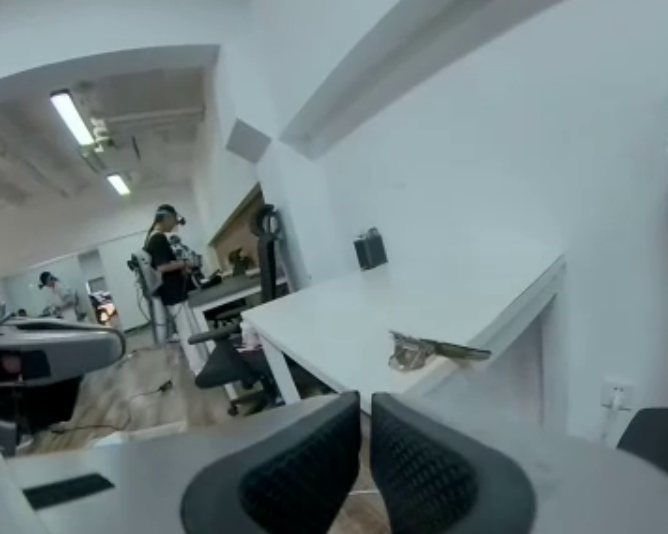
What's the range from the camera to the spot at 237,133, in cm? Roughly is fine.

151 centimetres

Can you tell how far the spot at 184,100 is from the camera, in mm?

3312 millimetres

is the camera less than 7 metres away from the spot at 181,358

Yep

